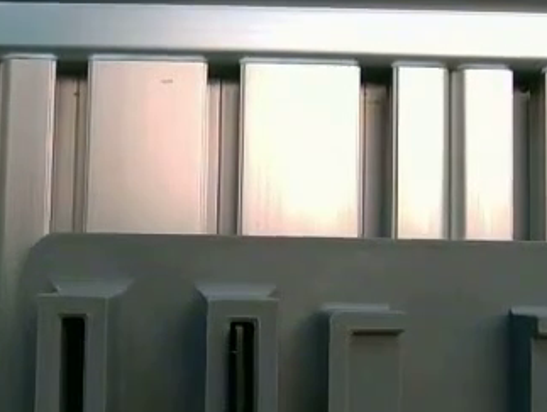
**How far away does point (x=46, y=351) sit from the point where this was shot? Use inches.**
5.2 inches

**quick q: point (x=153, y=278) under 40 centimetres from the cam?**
yes

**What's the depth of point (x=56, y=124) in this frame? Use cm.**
16.6 centimetres

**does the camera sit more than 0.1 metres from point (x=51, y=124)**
yes

